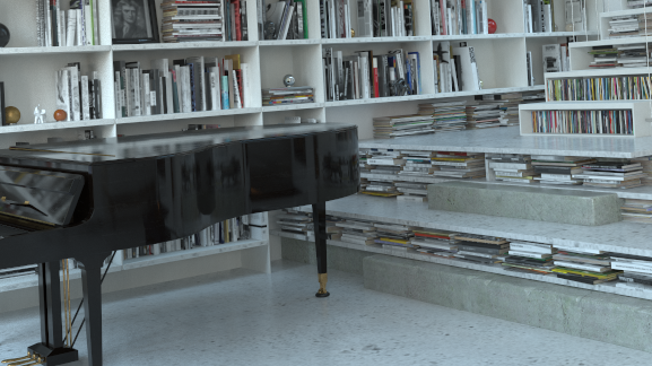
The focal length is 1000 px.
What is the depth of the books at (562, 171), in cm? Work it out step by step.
Opposite edges: (534, 170), (583, 170)
Physical size ≈ 23.5 cm
Size in pixels = 583 - 534 = 49 px
Distance = focal length · physical size / size in pixels = 1000 · 23.5 / 49 = 479.6 cm
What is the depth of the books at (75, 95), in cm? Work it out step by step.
Opposite edges: (72, 63), (77, 120)
Physical size ≈ 28.9 cm
Size in pixels = √((77 - 72)² + (120 - 63)²) = 57 px
Distance = focal length · physical size / size in pixels = 1000 · 28.9 / 57 = 507.0 cm
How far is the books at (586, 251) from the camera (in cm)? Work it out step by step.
Opposite edges: (556, 249), (609, 253)
Physical size ≈ 21.8 cm
Size in pixels = √((609 - 556)² + (253 - 249)²) = 53 px
Distance = focal length · physical size / size in pixels = 1000 · 21.8 / 53 = 411.3 cm
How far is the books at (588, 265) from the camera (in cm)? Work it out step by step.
Opposite edges: (559, 265), (610, 264)
Physical size ≈ 20.8 cm
Size in pixels = √((610 - 559)² + (265 - 264)²) = 51 px
Distance = focal length · physical size / size in pixels = 1000 · 20.8 / 51 = 407.8 cm
